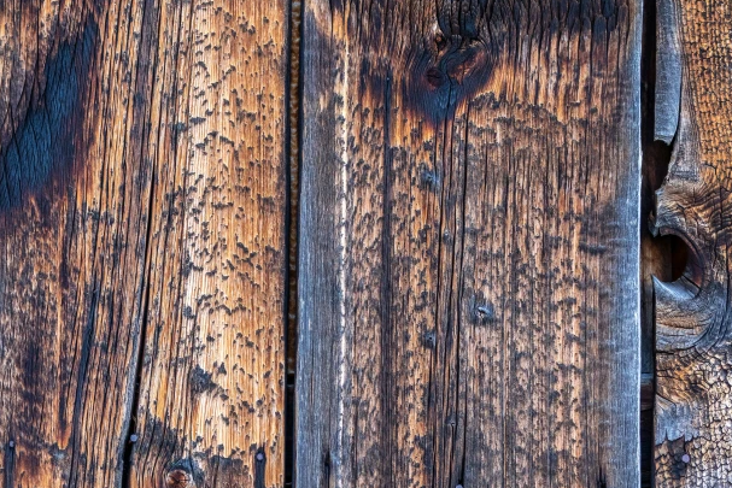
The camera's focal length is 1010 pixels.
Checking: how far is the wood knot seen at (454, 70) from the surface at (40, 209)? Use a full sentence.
Measured in 3D, the distance from the wood knot seen at (454, 70) to the surface at (40, 209) is 26.2 cm.
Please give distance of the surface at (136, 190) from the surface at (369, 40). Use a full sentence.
The distance from the surface at (136, 190) to the surface at (369, 40) is 16.7 cm.
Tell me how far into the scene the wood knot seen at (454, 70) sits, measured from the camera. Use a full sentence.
The wood knot seen at (454, 70) has a depth from the camera of 60.2 cm.
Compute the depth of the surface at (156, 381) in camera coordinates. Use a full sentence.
Relative to the camera, the surface at (156, 381) sits at a depth of 60.6 cm.
